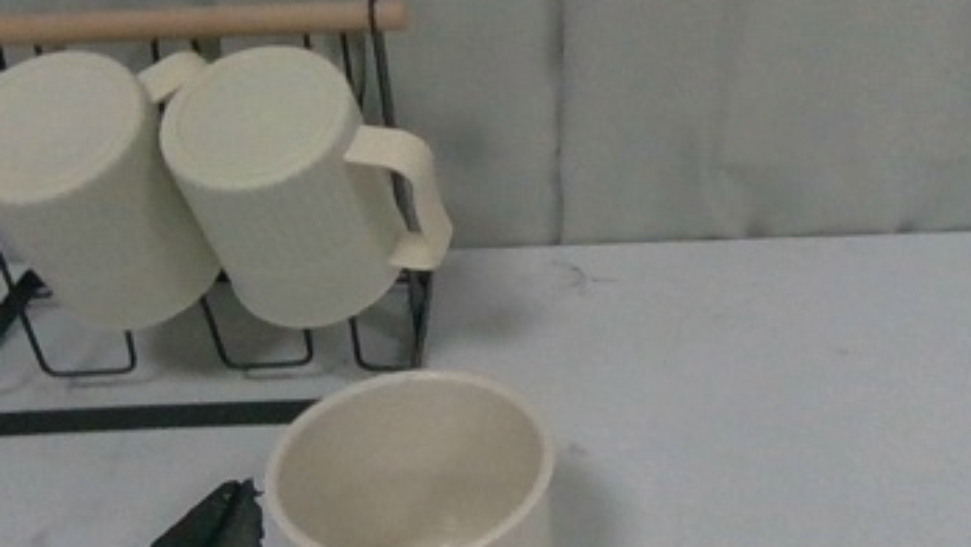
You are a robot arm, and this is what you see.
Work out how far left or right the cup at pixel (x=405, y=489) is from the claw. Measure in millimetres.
Left: 75 millimetres.
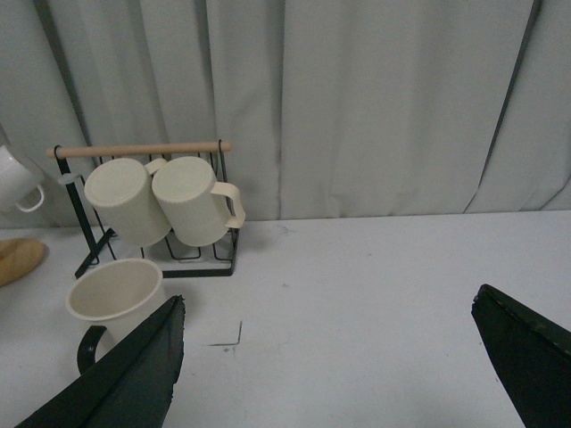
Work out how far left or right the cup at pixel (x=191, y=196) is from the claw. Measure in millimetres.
Left: 118 millimetres.
